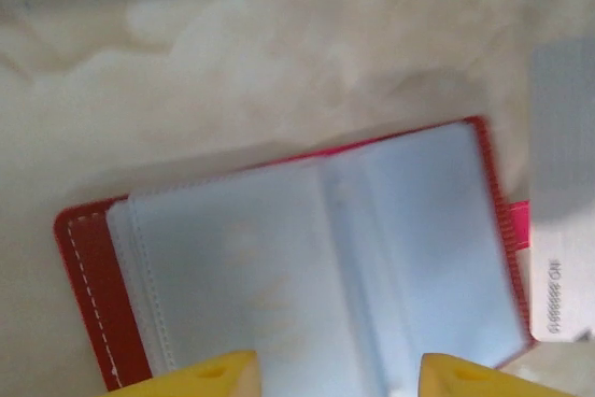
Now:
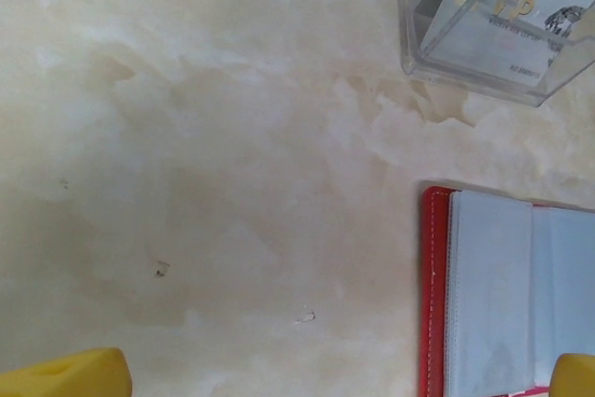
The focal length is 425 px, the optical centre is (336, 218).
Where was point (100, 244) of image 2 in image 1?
out of view
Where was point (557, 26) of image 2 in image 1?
out of view
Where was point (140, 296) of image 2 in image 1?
out of view
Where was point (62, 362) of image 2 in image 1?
on the gripper
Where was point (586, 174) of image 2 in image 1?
[439, 59]
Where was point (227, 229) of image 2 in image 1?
out of view
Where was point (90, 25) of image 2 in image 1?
out of view
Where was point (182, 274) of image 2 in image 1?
out of view
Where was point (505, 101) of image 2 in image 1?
out of view
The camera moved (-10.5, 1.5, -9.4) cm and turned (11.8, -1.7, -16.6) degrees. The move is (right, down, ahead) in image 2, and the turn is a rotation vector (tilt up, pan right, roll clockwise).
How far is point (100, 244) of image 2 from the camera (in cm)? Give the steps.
Same point in image 1: out of view, so can't triangulate
Estimated depth ≈ 13.0 cm
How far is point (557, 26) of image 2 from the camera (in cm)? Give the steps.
Same point in image 1: out of view, so can't triangulate
Estimated depth ≈ 21.4 cm
